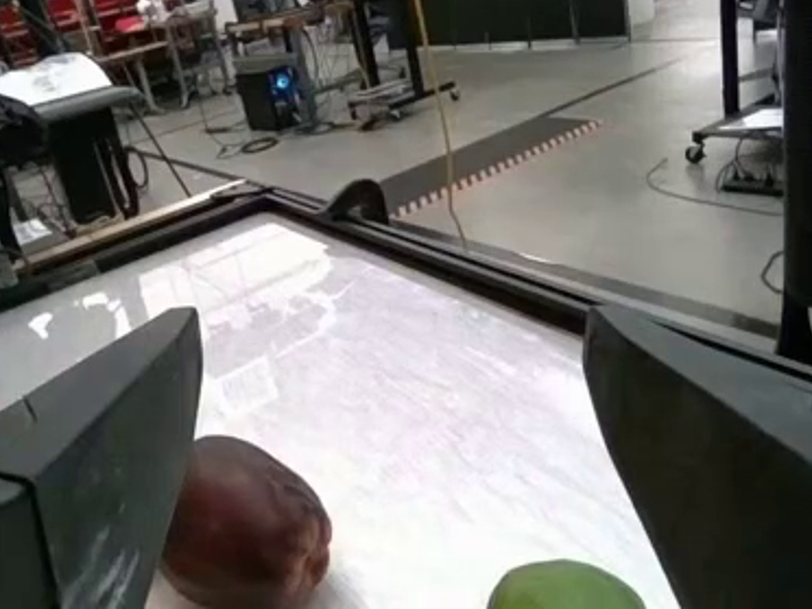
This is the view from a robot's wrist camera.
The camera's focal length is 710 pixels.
Where's the round green toy fruit located at column 564, row 575 relative to the claw, left or right?
A: left B: right
B
how much further does the gripper need to advance to be level with the round green toy fruit located at column 564, row 575
A: 120 mm B: 171 mm C: 59 mm D: 84 mm
D
